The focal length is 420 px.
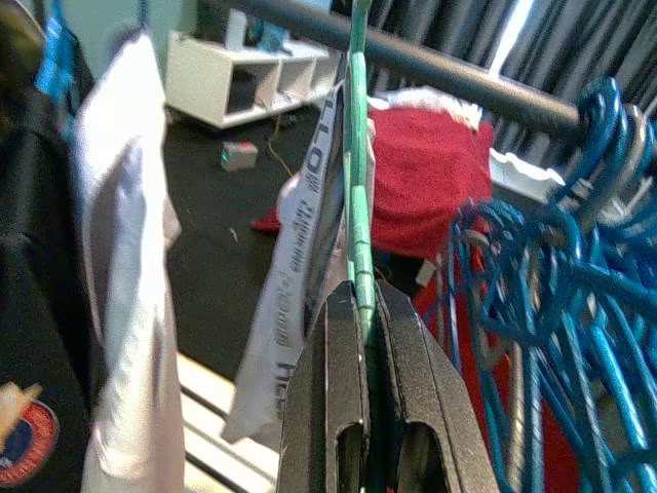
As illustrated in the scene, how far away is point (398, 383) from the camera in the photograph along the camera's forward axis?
71 millimetres

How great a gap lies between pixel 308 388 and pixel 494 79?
224mm

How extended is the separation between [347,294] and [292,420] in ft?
0.107

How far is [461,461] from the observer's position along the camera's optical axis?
0.198 ft

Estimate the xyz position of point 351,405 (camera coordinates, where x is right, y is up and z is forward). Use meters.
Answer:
(0.004, -0.026, 0.067)

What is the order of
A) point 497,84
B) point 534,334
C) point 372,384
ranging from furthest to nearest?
point 497,84 → point 534,334 → point 372,384

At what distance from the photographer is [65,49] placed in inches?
10.13

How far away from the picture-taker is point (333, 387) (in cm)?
6.9

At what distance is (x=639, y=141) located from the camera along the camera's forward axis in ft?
0.598

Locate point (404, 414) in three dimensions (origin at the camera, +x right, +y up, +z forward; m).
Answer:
(0.012, -0.028, 0.066)

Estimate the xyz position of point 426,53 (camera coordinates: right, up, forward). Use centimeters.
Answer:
(5.8, 11.0, 24.7)

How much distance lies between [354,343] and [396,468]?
0.022 metres

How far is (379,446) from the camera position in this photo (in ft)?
0.240

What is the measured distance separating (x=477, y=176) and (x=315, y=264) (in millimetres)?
1113

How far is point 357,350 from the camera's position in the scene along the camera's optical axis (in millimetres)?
76

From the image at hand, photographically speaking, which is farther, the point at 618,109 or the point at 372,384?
the point at 618,109

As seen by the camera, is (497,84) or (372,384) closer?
(372,384)

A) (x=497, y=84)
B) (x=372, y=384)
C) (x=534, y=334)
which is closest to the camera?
(x=372, y=384)

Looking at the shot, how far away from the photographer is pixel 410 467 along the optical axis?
0.068 m

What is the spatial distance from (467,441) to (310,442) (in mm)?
24

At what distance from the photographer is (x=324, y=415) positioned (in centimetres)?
6.7

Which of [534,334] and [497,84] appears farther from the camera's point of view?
[497,84]

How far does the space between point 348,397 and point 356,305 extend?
0.026 meters
